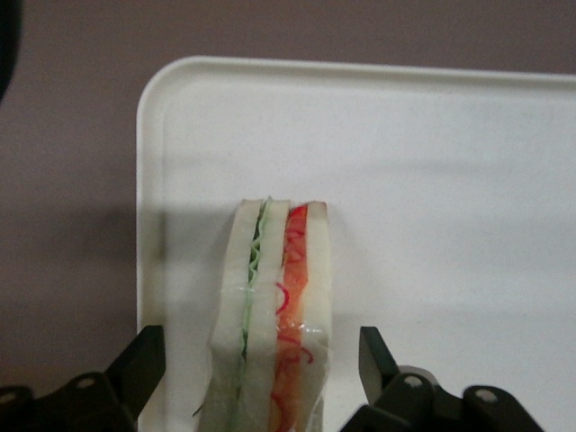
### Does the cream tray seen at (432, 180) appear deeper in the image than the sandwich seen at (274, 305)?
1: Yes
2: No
1

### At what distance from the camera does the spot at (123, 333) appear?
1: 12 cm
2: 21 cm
2

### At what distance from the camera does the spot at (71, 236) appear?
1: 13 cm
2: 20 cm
2

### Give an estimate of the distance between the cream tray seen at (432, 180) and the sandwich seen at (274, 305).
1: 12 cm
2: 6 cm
1

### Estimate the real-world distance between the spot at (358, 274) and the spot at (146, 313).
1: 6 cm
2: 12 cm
2

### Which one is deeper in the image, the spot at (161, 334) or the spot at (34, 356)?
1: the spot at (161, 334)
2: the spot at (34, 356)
2

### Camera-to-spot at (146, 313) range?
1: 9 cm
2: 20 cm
2

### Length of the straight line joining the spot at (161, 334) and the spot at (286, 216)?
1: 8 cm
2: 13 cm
1

